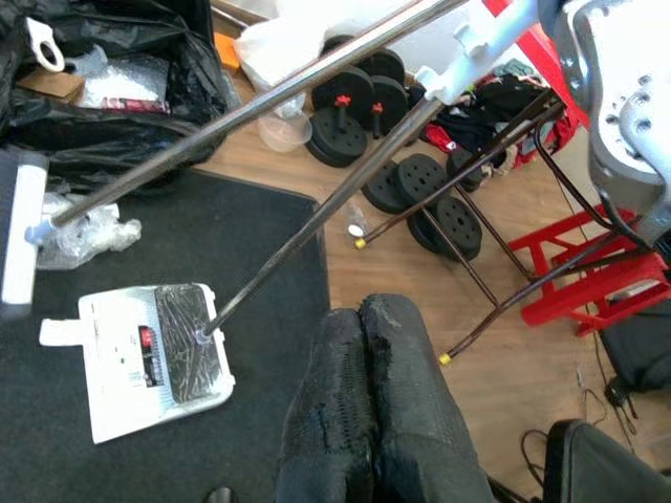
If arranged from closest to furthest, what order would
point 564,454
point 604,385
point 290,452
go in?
point 290,452
point 564,454
point 604,385

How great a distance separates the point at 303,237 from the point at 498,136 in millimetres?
734

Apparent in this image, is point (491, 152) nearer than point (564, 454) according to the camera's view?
No

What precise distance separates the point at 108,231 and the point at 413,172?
0.87 m

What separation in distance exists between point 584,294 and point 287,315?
913 mm

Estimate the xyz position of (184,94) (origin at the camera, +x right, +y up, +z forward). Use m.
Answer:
(-0.329, 0.319, 0.876)

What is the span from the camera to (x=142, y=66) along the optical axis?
34.09 inches

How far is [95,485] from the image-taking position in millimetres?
648

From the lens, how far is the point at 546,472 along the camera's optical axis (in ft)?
2.45

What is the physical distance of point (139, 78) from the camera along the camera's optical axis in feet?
2.82

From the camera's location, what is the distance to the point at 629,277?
3.848 feet

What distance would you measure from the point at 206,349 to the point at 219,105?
0.48 m

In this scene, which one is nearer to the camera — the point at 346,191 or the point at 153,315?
the point at 346,191

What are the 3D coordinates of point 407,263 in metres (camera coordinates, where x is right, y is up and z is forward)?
(0.191, -0.045, 1.237)

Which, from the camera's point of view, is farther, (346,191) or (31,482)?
(31,482)

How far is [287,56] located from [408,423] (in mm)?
1214

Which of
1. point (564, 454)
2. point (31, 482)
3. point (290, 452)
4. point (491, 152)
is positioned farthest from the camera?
point (491, 152)

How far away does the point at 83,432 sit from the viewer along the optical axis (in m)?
0.67

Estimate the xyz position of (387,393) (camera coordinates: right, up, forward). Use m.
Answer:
(0.007, -0.023, 0.067)

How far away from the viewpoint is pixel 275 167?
3.667 ft

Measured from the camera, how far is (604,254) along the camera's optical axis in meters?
1.14

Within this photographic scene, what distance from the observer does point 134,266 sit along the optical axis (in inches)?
32.17

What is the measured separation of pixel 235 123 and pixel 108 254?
536 mm
